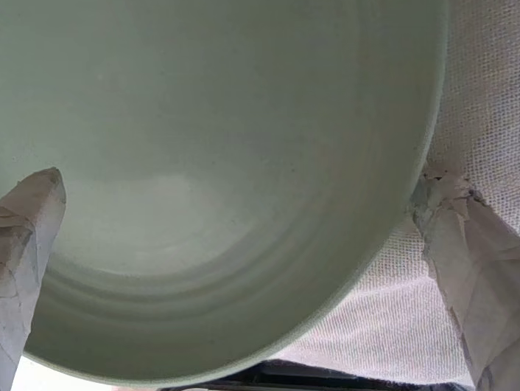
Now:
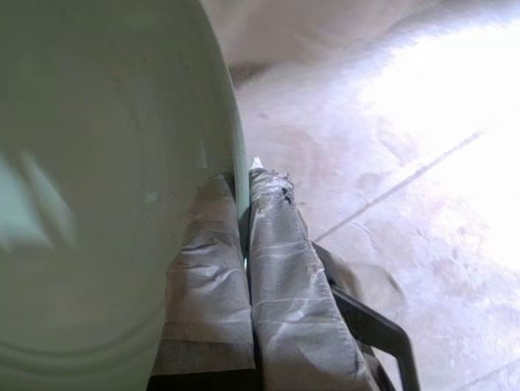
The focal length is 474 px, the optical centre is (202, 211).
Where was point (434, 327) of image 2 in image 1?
out of view
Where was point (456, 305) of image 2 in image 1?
out of view
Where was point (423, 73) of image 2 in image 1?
out of view
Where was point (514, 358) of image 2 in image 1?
out of view
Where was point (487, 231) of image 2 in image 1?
out of view
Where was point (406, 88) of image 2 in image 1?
out of view
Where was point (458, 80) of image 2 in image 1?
out of view
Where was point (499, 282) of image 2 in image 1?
out of view
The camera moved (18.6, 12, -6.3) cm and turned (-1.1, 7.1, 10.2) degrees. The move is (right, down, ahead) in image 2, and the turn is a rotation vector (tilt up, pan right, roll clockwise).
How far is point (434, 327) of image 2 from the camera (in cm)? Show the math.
In image 1: out of view, so can't triangulate
Depth ≈ 70.3 cm
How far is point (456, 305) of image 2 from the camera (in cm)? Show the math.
In image 1: out of view, so can't triangulate
Depth ≈ 68.9 cm
